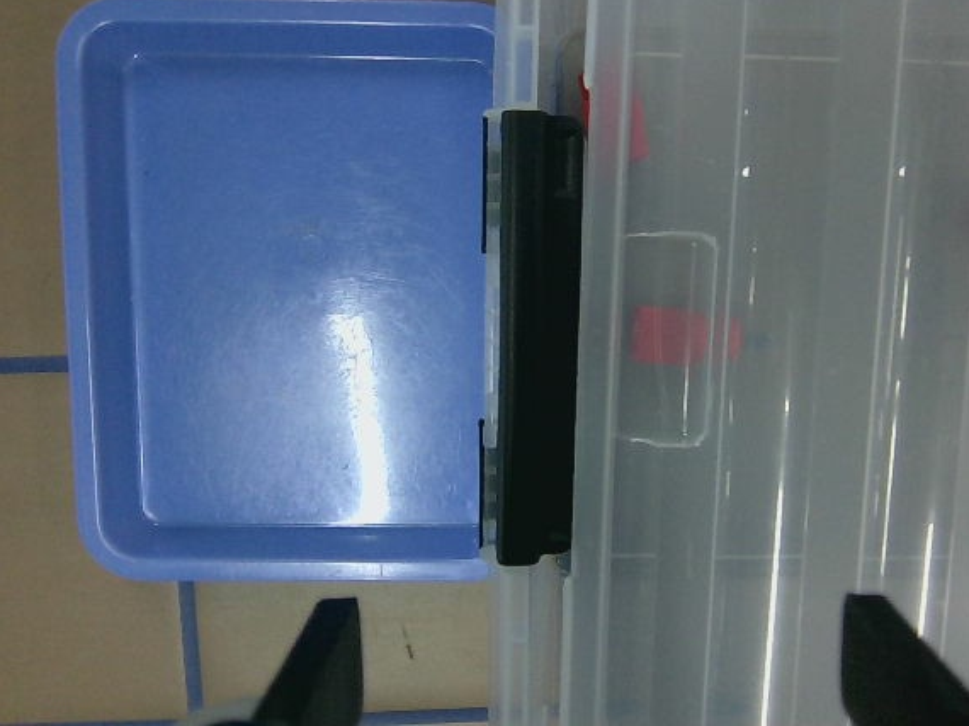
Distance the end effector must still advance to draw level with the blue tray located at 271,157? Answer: 31.8 cm
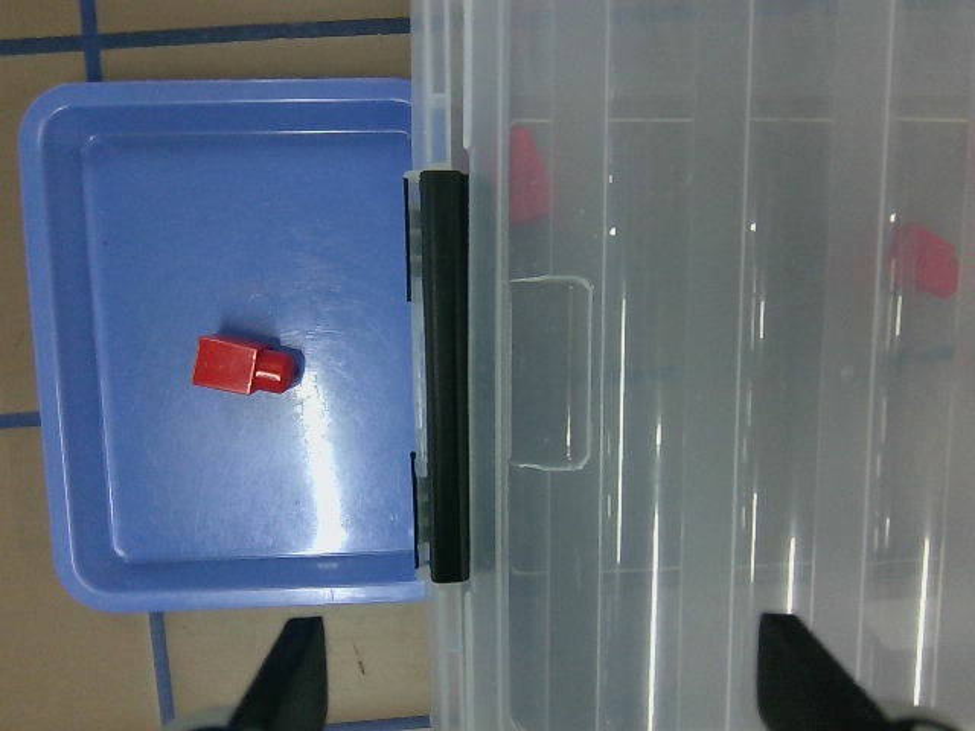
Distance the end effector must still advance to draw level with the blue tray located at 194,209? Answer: 31.3 cm
